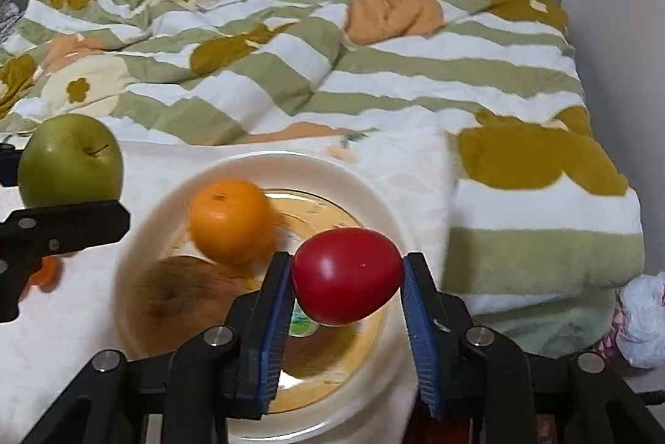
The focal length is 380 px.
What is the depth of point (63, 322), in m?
0.224
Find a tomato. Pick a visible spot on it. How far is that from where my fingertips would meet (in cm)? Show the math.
Where the fingertips would meet: at (348, 274), depth ~ 12.9 cm
Tomato: at (345, 272), depth ~ 10.3 cm
Ahead = object depth - fingertip depth = 10.3 - 12.9 = -2.6 cm
Right of the fingertips ~ -0.1 cm
Down from the fingertips ~ -0.8 cm
Total distance = sqrt(ahead**2 + right**2 + down**2) = sqrt((-2.6)**2 + (-0.1)**2 + (-0.8)**2) = 2.7 cm
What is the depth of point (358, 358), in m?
0.203
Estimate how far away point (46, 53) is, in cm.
78.3
